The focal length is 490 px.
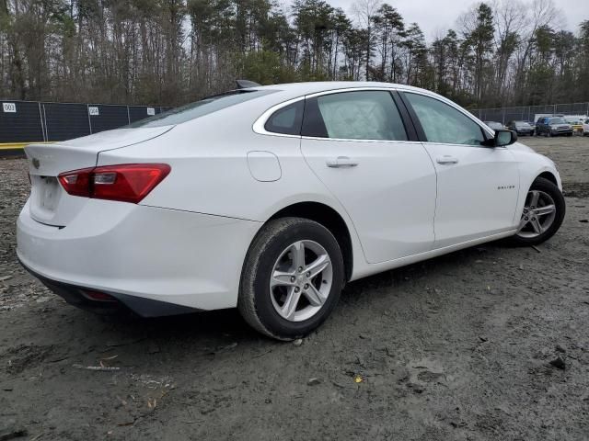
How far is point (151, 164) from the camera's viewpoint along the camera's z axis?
2332mm

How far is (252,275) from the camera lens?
8.54 feet

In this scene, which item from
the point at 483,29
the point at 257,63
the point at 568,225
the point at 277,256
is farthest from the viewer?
the point at 483,29

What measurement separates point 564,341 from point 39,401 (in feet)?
9.30

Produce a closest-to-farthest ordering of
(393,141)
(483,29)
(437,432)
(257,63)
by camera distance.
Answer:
(437,432) → (393,141) → (257,63) → (483,29)

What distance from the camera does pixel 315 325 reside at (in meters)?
2.93

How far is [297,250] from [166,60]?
114 feet

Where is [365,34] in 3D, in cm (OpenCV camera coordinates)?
(971, -2537, 6631)

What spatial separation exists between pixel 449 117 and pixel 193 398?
2.98 meters

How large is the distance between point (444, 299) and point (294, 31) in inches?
2307

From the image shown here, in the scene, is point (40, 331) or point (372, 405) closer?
point (372, 405)

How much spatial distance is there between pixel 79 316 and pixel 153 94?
104 feet

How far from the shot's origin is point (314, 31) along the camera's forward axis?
59.5 metres

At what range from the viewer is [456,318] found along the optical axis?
3189 mm

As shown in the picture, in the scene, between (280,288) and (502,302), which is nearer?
(280,288)

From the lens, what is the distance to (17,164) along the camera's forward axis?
1509 cm

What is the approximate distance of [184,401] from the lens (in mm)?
2320

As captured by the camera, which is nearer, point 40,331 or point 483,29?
point 40,331

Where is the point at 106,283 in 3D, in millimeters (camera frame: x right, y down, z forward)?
(-880, 295, 2277)

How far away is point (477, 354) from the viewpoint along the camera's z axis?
2.71 m

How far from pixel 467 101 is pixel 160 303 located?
2952 inches

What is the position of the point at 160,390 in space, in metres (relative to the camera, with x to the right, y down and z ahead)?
(-0.66, 0.84, 2.42)

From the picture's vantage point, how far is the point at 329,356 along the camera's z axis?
2.71 meters
